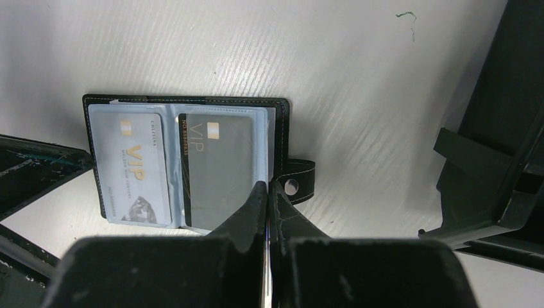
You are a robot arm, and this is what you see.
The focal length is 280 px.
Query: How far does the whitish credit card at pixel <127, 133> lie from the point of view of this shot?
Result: approx. 19.5 cm
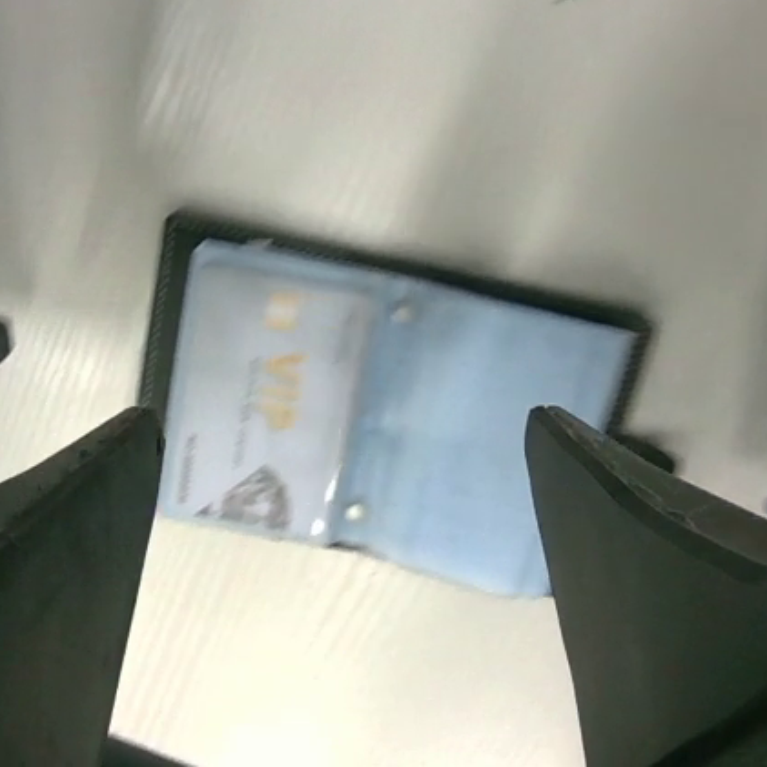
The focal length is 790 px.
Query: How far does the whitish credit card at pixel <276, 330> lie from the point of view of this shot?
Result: approx. 24.8 cm
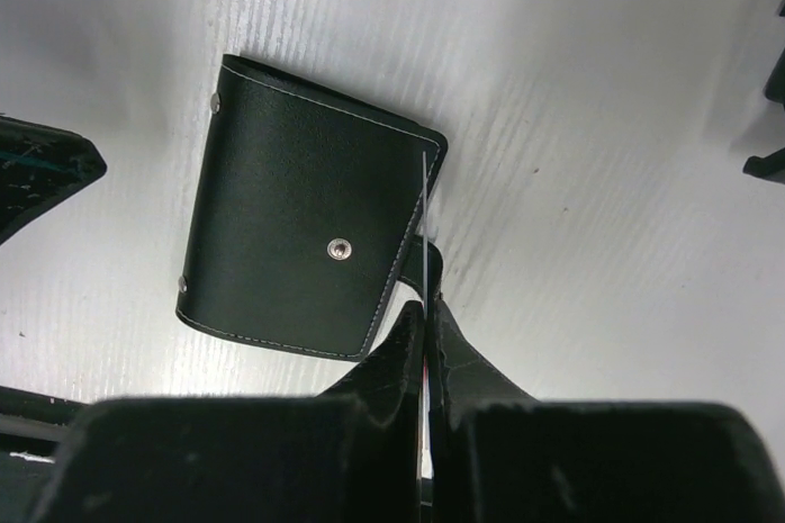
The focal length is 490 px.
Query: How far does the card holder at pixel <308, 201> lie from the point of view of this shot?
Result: approx. 17.3 cm
